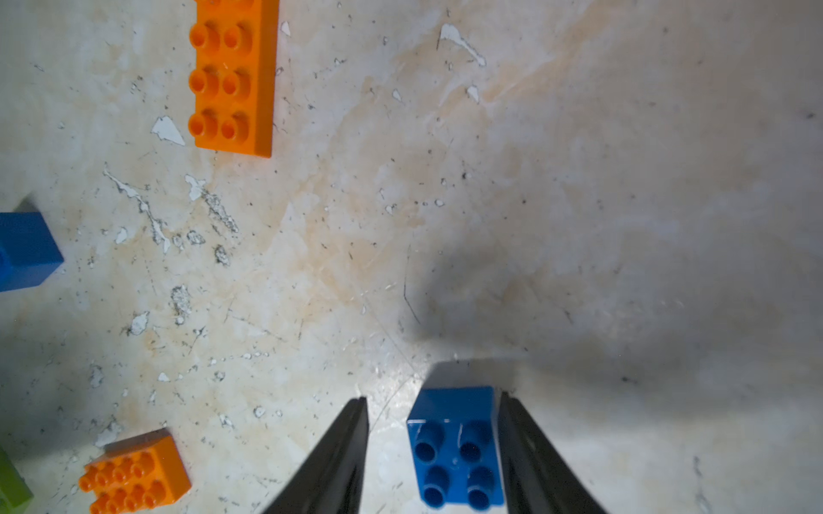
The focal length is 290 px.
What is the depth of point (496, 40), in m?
0.100
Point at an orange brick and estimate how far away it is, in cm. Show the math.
Pixel: (232, 36)
Edges: (191, 74), (274, 78)
Apparent span = √((274 - 191)² + (78 - 74)²) = 83 px
Actual span ≈ 3.3 cm
Depth = focal length · actual span / apparent span = 290 · 3.3 / 83 = 11.5 cm
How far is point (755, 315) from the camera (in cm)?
9.3
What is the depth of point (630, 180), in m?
0.096
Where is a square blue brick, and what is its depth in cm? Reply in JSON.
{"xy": [452, 414], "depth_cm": 10.2}
